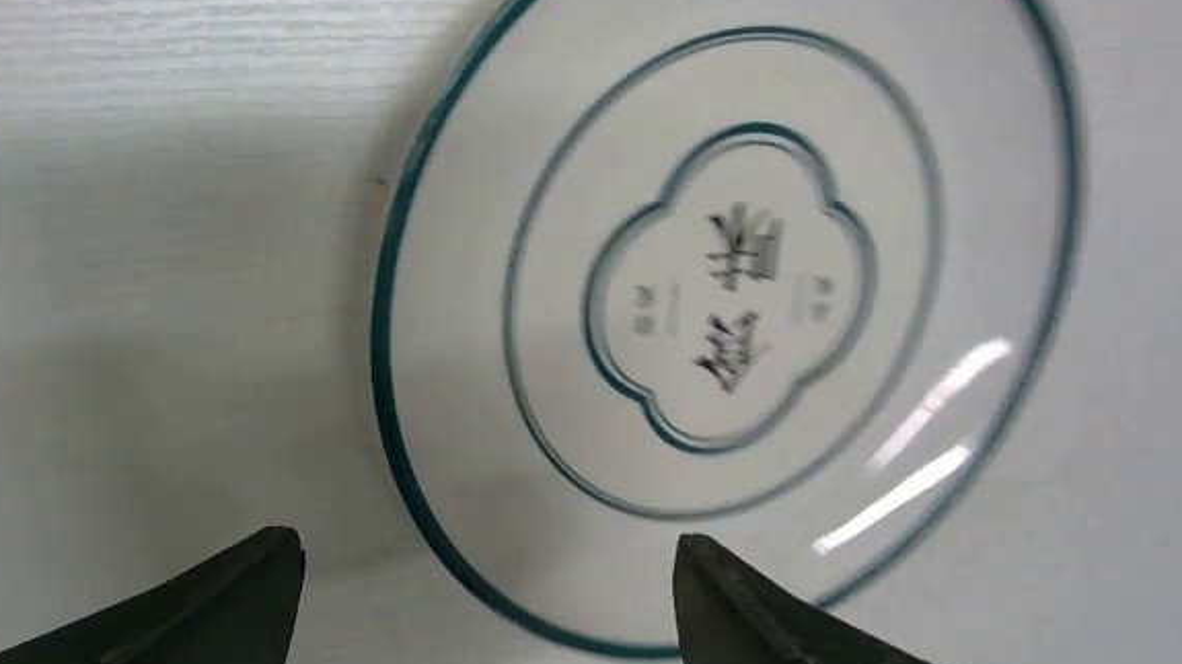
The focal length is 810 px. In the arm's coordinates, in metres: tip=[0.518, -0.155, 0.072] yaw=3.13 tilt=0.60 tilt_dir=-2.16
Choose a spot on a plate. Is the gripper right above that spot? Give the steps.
Plate: pixel (726, 257)
Spot straight below the gripper: (419, 451)
Offset right in the picture ≈ 0.078 m
Offset up in the picture ≈ 0.042 m
Picture right, in the arm's axes = (cos(yaw), sin(yaw)) = (cos(3.13), sin(3.13)) = (-1.000, 0.012)
Picture up, in the arm's axes = (-sin(yaw), cos(yaw)) = (-0.012, -1.000)
Move = offset right × picture right + offset up × picture up = 0.078 × (-1.000, 0.012) + 0.042 × (-0.012, -1.000) = (-0.079, -0.041) m
New position = tip + move = (0.518, -0.155) + (-0.079, -0.041) = (0.439, -0.196) m
Distance to move = √((-0.079)² + (-0.041)²) = 0.089 m
Lined up (within 0.02 m)? 0.089 ≥ 0.02, so no
